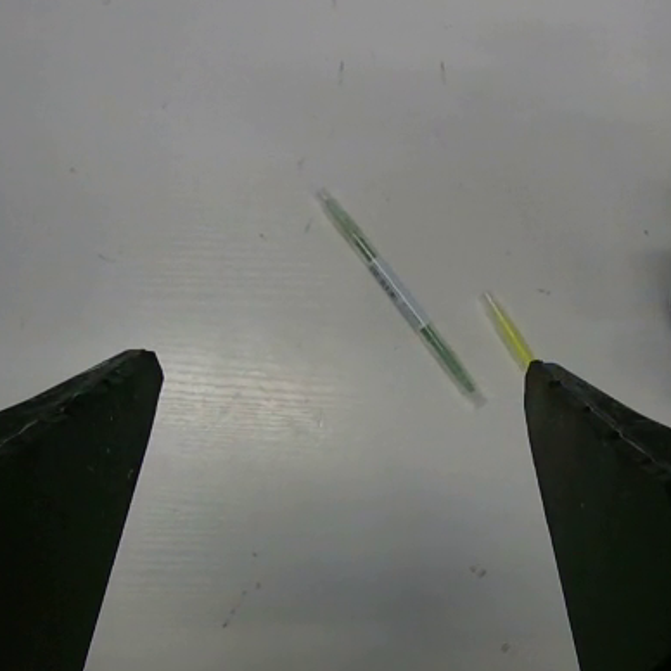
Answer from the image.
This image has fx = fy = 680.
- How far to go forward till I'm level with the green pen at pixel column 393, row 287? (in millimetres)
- 168 mm
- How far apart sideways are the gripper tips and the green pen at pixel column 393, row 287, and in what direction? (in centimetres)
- right 2.1 cm
